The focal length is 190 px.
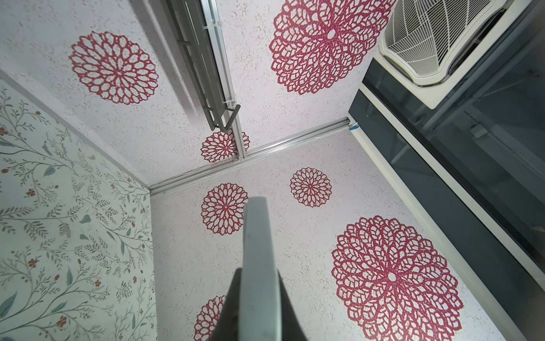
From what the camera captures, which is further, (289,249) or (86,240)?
(289,249)

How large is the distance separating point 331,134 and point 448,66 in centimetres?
129.3

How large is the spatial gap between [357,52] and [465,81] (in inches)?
57.03

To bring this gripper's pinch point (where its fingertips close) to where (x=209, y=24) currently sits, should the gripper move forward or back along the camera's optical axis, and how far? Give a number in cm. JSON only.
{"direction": "forward", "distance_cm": 31.4}

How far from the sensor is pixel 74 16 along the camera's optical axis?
361 mm

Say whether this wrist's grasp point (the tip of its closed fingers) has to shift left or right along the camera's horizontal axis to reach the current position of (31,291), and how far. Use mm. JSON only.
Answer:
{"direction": "left", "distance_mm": 352}

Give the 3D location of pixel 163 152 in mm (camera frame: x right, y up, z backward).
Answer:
(-346, 59, -711)

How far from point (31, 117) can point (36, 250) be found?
0.824 feet

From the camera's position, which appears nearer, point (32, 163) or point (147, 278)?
point (32, 163)

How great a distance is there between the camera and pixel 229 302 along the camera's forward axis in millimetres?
69

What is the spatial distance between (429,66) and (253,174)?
1.75 m

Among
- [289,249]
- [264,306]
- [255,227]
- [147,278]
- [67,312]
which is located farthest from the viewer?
[289,249]

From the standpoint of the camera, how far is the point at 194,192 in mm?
840

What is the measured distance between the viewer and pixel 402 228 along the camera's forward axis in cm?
69.8

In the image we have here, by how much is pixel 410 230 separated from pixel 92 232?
0.98 meters

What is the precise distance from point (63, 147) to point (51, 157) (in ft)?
0.15

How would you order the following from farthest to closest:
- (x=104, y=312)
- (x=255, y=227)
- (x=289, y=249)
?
(x=289, y=249) > (x=104, y=312) > (x=255, y=227)

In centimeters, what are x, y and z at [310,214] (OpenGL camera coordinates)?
(21.5, -16.8, -75.0)

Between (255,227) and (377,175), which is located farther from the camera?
(377,175)

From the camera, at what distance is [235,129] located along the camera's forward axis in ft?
2.30

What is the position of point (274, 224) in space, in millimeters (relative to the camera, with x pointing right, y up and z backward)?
(71, -203, -747)

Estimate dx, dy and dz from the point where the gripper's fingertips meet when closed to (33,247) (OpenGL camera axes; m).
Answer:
(-0.373, -0.072, -0.226)

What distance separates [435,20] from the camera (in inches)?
54.79

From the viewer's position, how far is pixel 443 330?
0.56 m

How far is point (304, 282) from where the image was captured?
0.65 meters

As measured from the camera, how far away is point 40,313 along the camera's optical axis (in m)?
0.30

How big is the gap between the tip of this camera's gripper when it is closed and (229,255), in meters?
0.67
